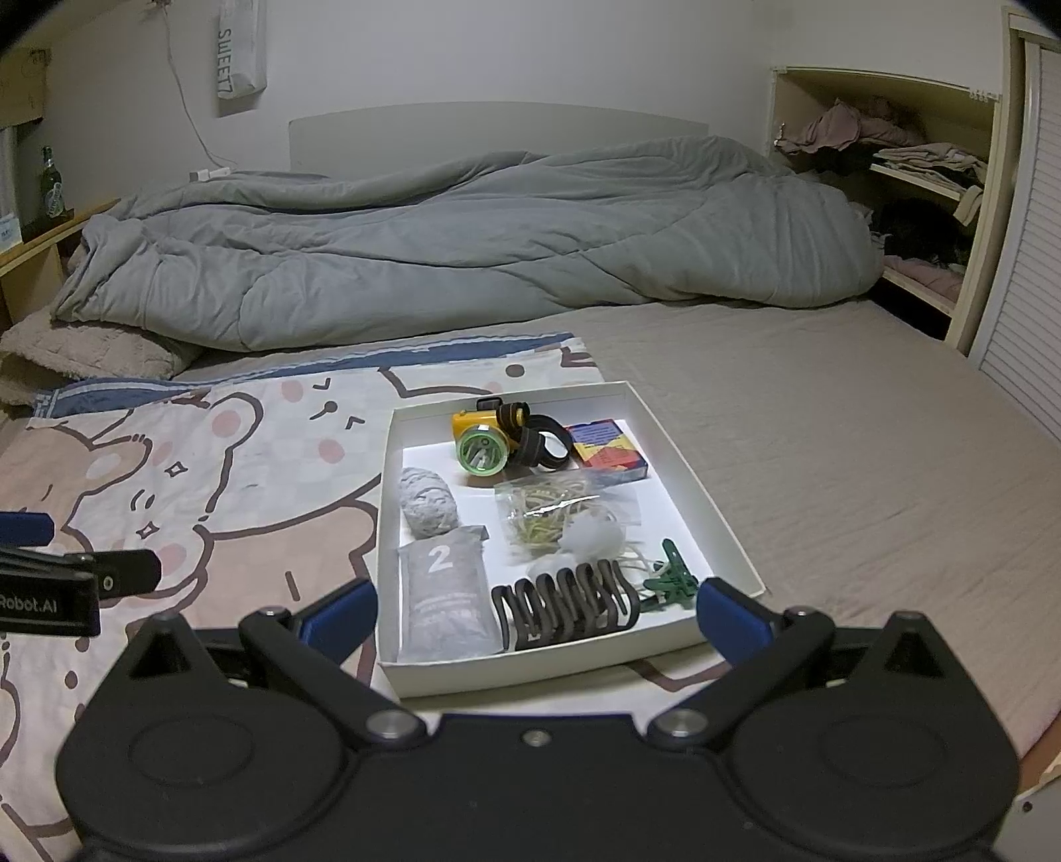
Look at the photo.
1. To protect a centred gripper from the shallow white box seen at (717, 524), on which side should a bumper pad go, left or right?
Right.
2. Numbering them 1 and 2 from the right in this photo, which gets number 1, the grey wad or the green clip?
The green clip.
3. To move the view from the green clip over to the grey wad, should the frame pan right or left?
Left.
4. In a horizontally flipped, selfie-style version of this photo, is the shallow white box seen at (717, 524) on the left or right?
Left.
